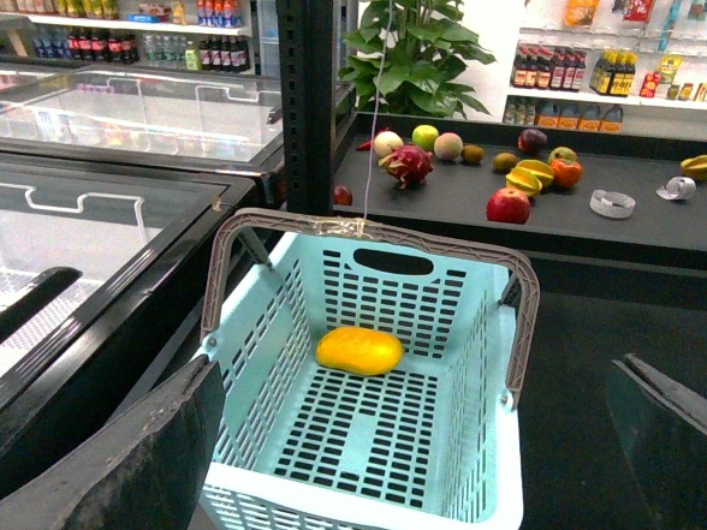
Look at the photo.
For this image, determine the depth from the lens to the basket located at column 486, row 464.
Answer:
I'd estimate 14.3 inches.
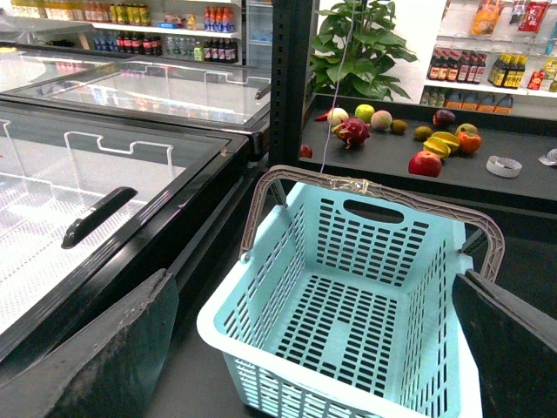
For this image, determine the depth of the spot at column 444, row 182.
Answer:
I'd estimate 38.0 inches.
